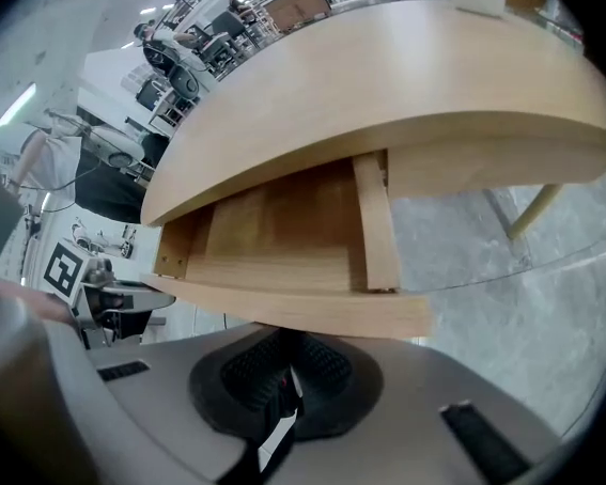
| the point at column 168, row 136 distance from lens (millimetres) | 2118 |
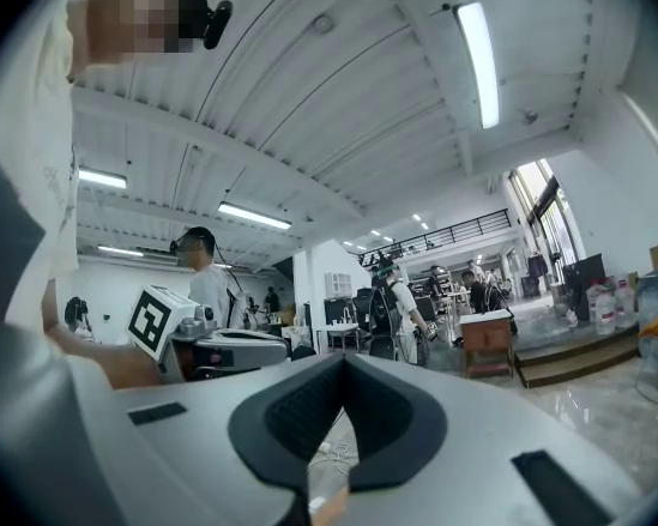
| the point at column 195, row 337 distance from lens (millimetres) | 202 |
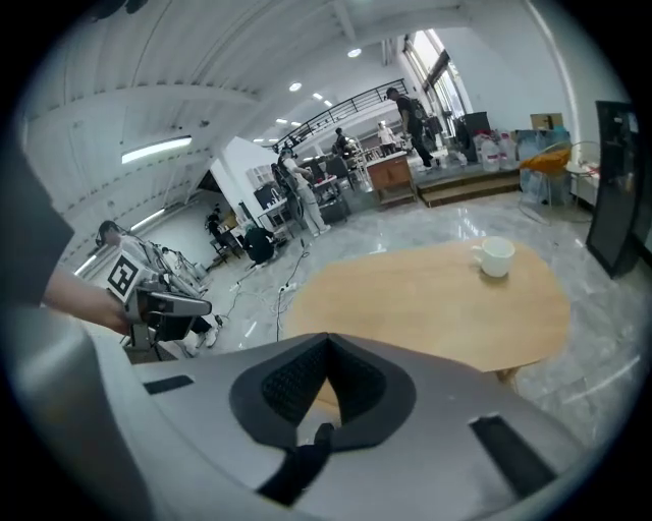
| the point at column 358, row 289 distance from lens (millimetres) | 589 |
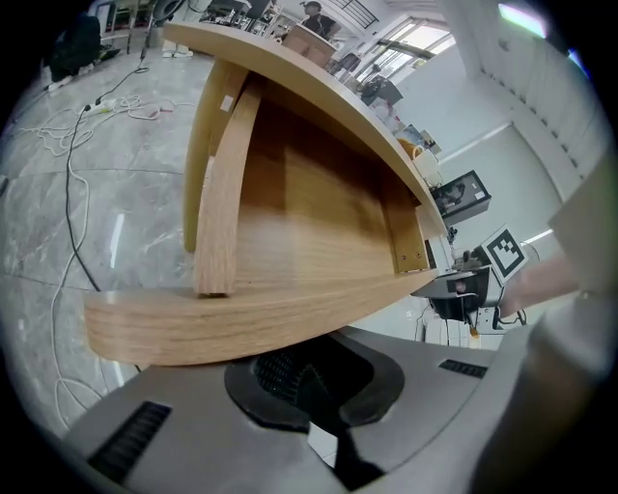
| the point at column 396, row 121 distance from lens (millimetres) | 2087 |
